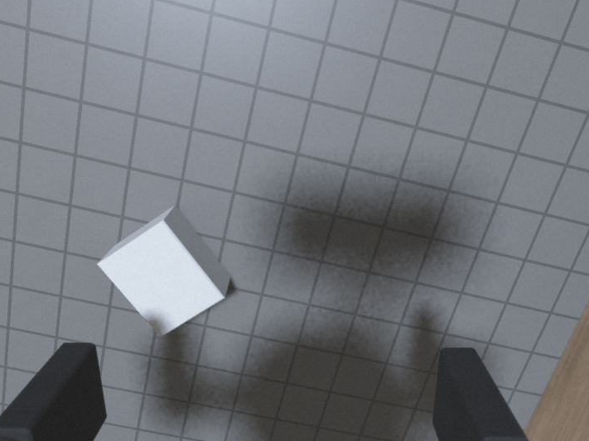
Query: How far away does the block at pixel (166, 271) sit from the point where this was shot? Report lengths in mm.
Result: Approximately 162 millimeters
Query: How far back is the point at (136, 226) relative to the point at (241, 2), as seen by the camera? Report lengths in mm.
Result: Approximately 24 millimeters
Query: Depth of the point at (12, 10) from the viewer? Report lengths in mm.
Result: Approximately 152 millimeters
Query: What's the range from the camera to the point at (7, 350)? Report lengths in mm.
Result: Approximately 192 millimeters
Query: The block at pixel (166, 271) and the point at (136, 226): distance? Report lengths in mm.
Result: Approximately 26 millimeters
